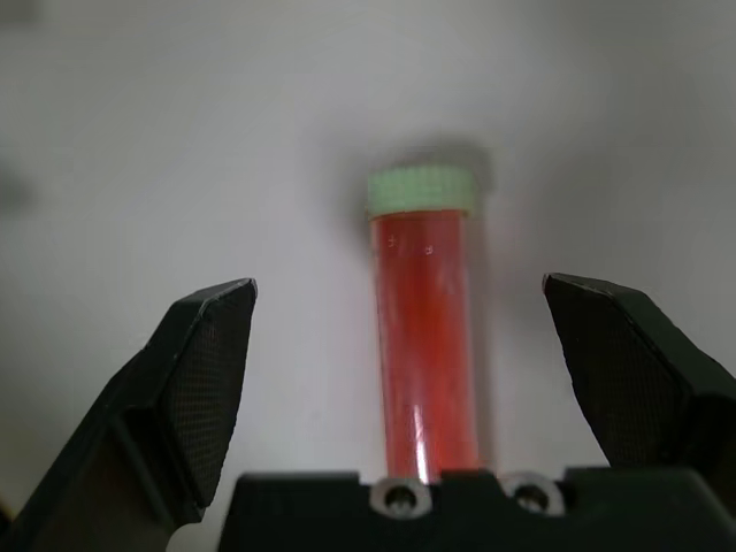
Query: What is the depth value of pixel x=365, y=165? Report lengths in cm.
Result: 15 centimetres
Query: What is the depth value of pixel x=347, y=70? Report lengths in cm.
Result: 15 centimetres
Query: What is the depth value of pixel x=432, y=165? Report lengths in cm.
Result: 14 centimetres
Query: What is the depth value of pixel x=374, y=322? Report lengths in cm.
Result: 15 centimetres
Query: What is the depth value of pixel x=642, y=355? Report lengths in cm.
Result: 7 centimetres
Query: What is the depth value of pixel x=513, y=461? Report lengths in cm.
Result: 14 centimetres
Query: Judging from the image, how far is pixel x=347, y=70 from pixel x=432, y=165? Report lengths in cm.
Result: 4 centimetres
